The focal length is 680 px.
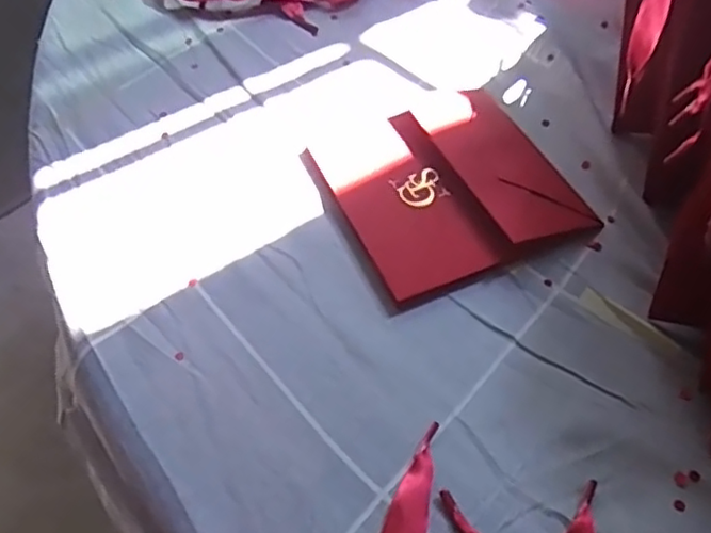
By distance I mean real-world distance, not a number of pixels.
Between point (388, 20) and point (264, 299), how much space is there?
0.903ft

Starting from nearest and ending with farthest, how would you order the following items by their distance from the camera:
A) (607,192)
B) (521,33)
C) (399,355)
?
(399,355)
(607,192)
(521,33)

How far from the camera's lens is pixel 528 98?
48.4 cm

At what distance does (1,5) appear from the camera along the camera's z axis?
138.5 cm

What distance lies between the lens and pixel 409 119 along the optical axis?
0.454 meters

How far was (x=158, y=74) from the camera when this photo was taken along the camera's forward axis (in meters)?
0.505

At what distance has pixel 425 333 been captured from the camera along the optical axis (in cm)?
37.1

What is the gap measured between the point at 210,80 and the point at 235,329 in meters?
0.219

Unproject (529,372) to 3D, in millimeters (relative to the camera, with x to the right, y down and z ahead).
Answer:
(90, 55, 353)

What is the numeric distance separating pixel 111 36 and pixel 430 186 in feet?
0.952

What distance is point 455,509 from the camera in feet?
1.012

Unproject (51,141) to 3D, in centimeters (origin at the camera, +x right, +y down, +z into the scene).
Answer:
(-20.8, -8.6, 46.3)

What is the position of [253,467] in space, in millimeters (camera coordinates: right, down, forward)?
(-49, 96, 323)

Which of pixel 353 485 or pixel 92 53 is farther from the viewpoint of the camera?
pixel 92 53

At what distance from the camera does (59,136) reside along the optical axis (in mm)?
468

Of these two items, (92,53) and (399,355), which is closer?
(399,355)

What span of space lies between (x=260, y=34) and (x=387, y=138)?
159 millimetres

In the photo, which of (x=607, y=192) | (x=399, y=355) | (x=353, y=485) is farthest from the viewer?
(x=607, y=192)

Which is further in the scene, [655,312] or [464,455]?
[655,312]

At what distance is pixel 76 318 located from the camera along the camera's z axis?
1.219 feet

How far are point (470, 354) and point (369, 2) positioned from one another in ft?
1.088

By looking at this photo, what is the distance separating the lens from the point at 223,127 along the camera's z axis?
463mm

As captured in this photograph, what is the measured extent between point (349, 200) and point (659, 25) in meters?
0.205
